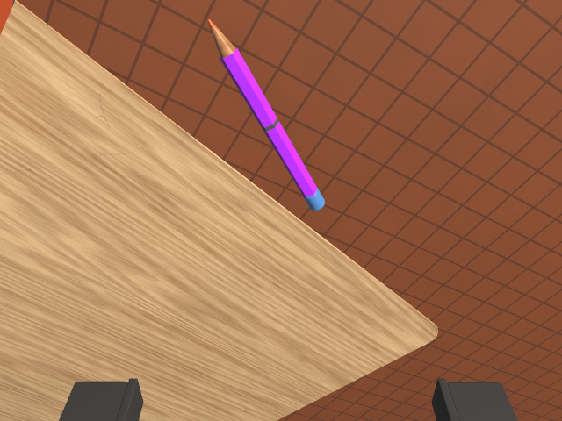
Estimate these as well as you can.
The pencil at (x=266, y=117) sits 0.196m from the camera.
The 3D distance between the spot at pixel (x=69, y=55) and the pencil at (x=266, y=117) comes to 0.077m.
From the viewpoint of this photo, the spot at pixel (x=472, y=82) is 0.198m away.
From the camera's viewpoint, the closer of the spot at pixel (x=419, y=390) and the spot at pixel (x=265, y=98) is the spot at pixel (x=265, y=98).
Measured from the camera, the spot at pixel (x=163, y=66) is 0.188m away.
